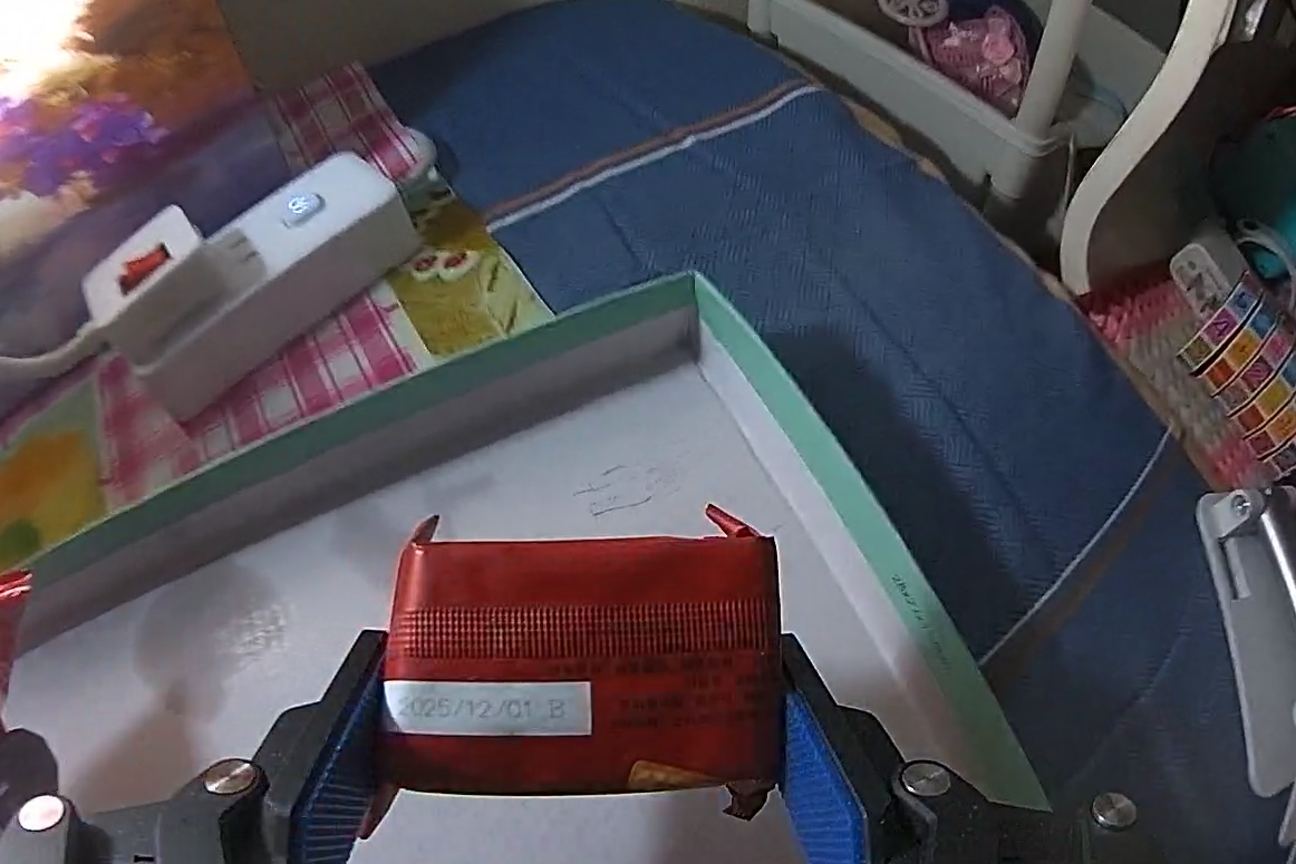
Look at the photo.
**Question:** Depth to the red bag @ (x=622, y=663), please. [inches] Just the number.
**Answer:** 3.9

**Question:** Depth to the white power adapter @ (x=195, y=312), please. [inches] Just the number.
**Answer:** 8.1

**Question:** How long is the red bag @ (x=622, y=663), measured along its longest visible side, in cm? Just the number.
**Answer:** 6.0

